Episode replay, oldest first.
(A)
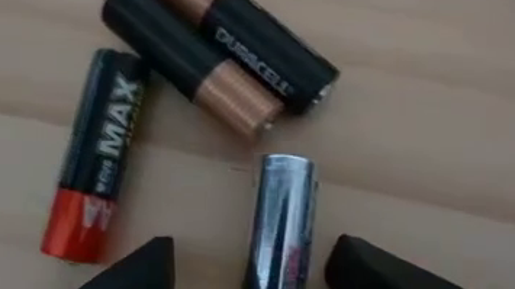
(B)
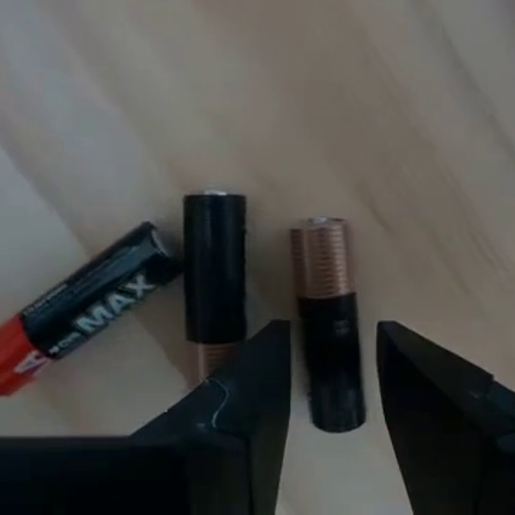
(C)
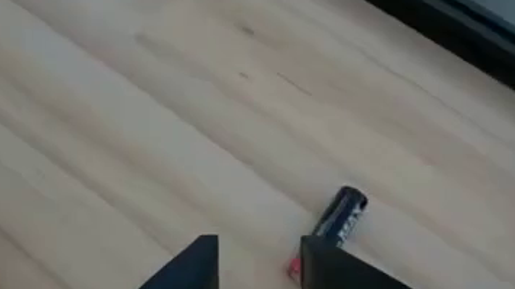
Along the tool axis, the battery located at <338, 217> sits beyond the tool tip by 92 millimetres.
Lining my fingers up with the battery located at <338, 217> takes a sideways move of 45 millimetres right.
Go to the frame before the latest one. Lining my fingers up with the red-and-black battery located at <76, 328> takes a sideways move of 56 millimetres left.
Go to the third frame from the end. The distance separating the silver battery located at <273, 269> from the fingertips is 9 millimetres.
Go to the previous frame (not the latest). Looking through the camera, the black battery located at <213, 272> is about 102 millimetres away.
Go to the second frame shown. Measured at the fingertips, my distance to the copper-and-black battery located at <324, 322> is 5 millimetres.
